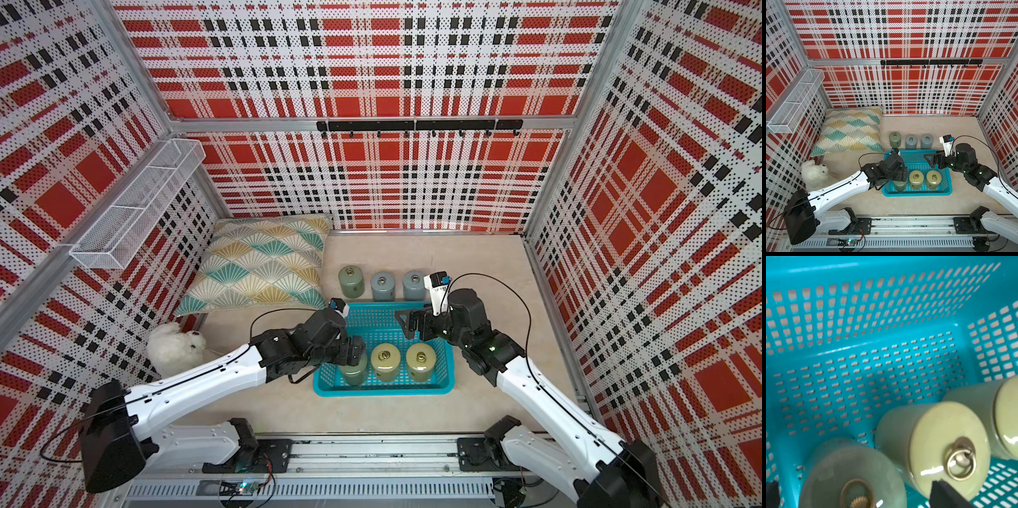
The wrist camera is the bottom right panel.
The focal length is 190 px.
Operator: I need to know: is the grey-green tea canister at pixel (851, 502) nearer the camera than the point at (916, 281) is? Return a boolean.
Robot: True
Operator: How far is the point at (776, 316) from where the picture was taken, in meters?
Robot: 0.137 meters.
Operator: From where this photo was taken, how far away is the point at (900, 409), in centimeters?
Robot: 21.2 centimeters.
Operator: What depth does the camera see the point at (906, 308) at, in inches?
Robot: 8.6 inches.
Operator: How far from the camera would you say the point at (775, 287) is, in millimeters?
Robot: 116 millimeters.
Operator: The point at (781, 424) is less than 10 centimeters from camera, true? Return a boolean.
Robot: False
